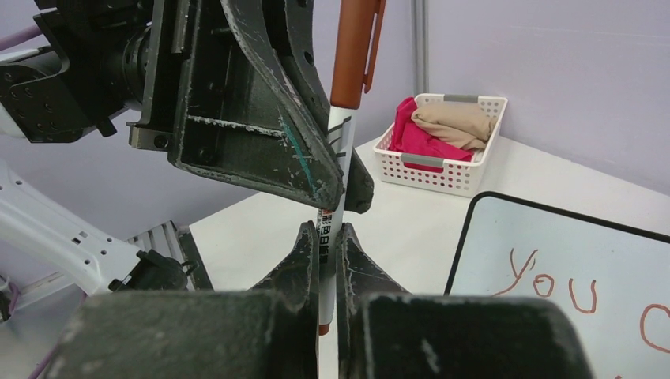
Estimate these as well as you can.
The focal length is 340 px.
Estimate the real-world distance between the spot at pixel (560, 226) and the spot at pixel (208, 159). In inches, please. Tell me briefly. Estimated: 12.3 inches.
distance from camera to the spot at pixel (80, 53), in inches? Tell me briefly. I'd estimate 8.3 inches.
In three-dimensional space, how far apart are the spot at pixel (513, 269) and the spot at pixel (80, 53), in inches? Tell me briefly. Straight line: 15.5 inches.
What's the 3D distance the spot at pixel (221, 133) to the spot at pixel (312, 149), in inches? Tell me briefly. Roughly 2.0 inches.
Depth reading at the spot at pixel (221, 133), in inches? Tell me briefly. That's 5.9 inches.
